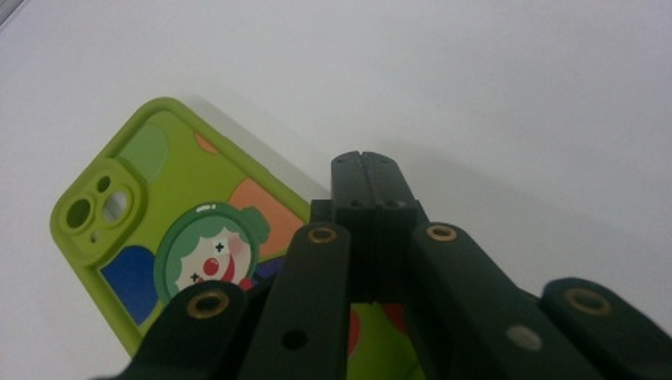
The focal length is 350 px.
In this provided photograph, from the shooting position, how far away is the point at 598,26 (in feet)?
0.380

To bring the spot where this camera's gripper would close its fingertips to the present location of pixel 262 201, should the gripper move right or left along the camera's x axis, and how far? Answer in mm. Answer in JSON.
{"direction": "left", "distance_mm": 34}

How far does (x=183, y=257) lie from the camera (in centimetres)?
12.2

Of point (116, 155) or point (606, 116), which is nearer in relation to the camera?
point (606, 116)

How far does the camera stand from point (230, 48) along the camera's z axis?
0.164 meters

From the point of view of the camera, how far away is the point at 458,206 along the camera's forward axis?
0.360 ft

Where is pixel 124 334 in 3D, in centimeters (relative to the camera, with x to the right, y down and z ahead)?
(-7.2, 5.0, 11.7)

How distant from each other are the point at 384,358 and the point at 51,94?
0.224 meters

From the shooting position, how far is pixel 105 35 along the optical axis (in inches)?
7.75

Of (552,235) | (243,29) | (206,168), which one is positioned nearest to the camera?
(552,235)

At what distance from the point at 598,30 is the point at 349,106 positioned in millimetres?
88

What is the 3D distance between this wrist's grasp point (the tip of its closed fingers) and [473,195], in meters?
0.035

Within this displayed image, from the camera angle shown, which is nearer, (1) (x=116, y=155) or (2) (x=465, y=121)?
(2) (x=465, y=121)

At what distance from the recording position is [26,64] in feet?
0.687

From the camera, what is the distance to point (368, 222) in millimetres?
78

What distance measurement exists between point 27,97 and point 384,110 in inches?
8.23

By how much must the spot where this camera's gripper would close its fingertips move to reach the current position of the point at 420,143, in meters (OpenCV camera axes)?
(0.021, -0.023, 0.008)

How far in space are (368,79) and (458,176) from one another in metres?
0.053

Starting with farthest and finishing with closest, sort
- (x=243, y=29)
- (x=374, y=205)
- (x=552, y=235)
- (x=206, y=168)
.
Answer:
(x=243, y=29), (x=206, y=168), (x=552, y=235), (x=374, y=205)

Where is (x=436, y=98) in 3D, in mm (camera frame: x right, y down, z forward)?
(37, -33, 124)

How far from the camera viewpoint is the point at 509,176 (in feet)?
0.355

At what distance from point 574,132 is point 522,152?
0.054 feet

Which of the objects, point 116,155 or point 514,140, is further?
point 116,155

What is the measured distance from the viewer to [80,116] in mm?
179

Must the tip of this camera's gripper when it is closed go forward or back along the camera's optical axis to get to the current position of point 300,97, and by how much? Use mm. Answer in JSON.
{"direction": "forward", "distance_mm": 30}

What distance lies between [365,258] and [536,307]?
36 millimetres

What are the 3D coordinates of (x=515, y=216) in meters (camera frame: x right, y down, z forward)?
(0.055, 0.008, 0.104)
